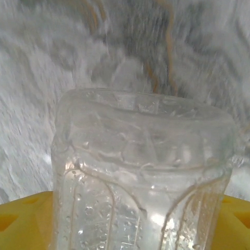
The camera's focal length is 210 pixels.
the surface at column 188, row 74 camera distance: 11.9 centimetres
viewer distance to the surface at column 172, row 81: 12.1 centimetres
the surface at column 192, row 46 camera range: 11.6 centimetres
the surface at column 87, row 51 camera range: 11.9 centimetres
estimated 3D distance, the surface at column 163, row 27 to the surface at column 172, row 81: 3.0 centimetres
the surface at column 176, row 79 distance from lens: 12.0 centimetres
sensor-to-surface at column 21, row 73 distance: 12.4 centimetres
